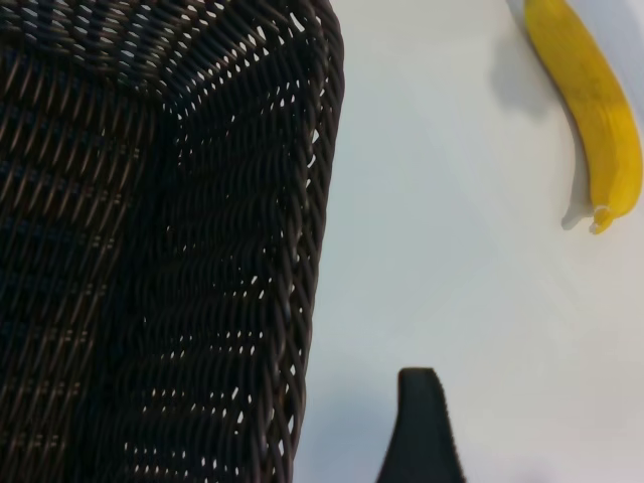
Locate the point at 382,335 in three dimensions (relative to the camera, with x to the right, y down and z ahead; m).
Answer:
(0.034, 0.067, 0.323)

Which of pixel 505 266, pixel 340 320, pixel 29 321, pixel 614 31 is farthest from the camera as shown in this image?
pixel 614 31

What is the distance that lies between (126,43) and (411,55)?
0.20 metres

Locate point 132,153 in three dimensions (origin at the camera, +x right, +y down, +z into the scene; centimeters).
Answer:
(-10.0, -3.8, 26.8)

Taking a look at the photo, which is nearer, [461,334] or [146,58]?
[146,58]

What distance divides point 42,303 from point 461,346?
0.829 feet

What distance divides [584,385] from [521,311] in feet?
0.29

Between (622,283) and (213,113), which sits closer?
(213,113)

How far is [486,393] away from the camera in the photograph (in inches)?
14.10

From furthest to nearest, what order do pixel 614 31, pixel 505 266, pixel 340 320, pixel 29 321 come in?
pixel 614 31 > pixel 505 266 > pixel 340 320 > pixel 29 321

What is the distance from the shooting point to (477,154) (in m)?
0.39

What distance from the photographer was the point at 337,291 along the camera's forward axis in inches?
12.19

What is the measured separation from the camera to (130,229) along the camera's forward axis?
0.859 ft

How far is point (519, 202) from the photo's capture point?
406 millimetres

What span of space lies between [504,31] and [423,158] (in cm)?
14.8

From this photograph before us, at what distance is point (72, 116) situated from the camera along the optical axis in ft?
0.84

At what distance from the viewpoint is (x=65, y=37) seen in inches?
9.57

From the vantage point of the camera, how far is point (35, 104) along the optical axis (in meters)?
0.24

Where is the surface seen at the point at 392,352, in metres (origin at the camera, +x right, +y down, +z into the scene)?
(0.040, 0.077, 0.324)

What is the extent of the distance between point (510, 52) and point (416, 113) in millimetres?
123

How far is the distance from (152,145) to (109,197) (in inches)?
1.41

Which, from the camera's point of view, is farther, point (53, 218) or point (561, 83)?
point (561, 83)

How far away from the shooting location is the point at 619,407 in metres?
0.43
